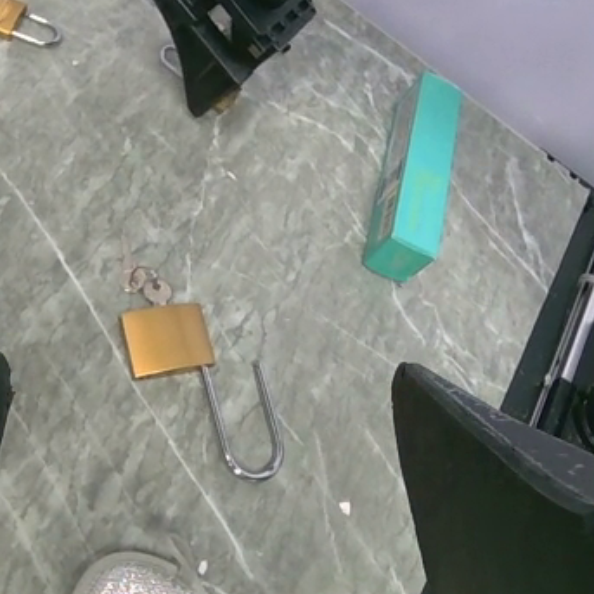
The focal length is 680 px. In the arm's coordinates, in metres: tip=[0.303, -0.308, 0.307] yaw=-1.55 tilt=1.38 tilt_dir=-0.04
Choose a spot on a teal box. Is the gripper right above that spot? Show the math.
Teal box: pixel (411, 200)
Where the gripper would land: (70, 546)
Offset right in the image ≈ 0.223 m
Offset up in the image ≈ 0.257 m
Image right, in the arm's axes = (cos(yaw), sin(yaw)) = (cos(-1.55), sin(-1.55)) = (0.021, -1.000)
Image up, in the arm's axes = (-sin(yaw), cos(yaw)) = (1.000, 0.021)
Move = offset right × image right + offset up × image up = 0.223 × (0.021, -1.000) + 0.257 × (1.000, 0.021) = (0.262, -0.218) m
Goal = tip + move = (0.303, -0.308) + (0.262, -0.218) = (0.565, -0.526) m
Distance to move = √(0.262² + (-0.218)²) = 0.341 m
Lined up (within 0.02 m)? 0.341 ≥ 0.02, so no
